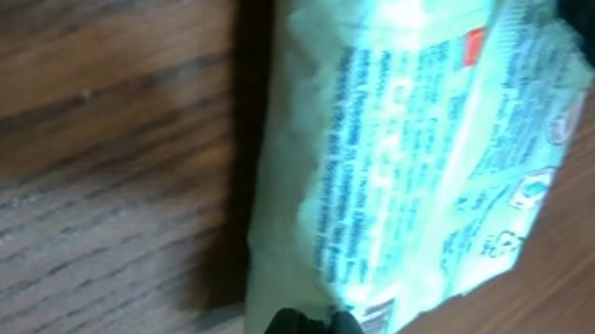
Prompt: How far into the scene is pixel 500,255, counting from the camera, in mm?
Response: 131 mm

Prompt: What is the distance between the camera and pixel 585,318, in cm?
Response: 27.3 cm

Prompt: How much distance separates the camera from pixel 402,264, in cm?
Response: 10.6 cm

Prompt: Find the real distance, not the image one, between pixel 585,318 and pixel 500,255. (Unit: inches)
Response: 7.0 in

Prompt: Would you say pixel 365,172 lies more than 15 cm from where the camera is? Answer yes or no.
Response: no

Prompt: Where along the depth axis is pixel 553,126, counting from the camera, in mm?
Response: 106 mm

